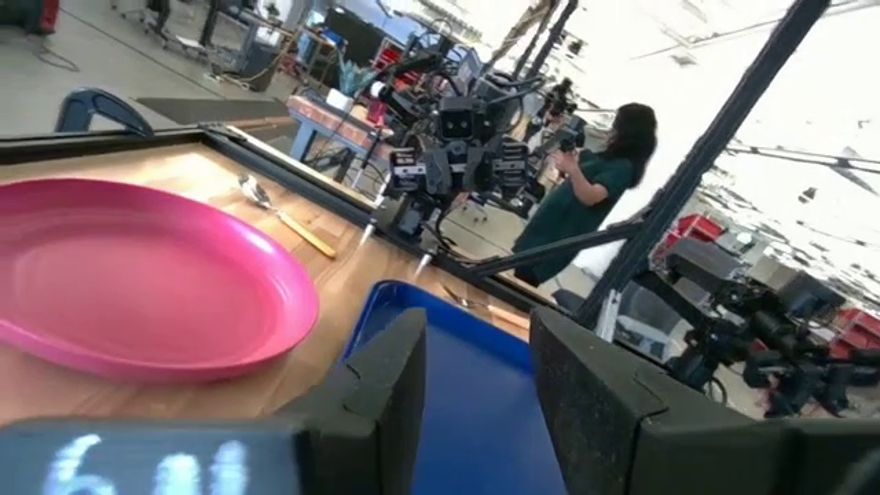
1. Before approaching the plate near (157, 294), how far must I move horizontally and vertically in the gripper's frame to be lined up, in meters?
0.249 m to the left, 0.104 m down
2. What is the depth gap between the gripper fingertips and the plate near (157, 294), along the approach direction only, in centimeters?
approximately 23.6 cm
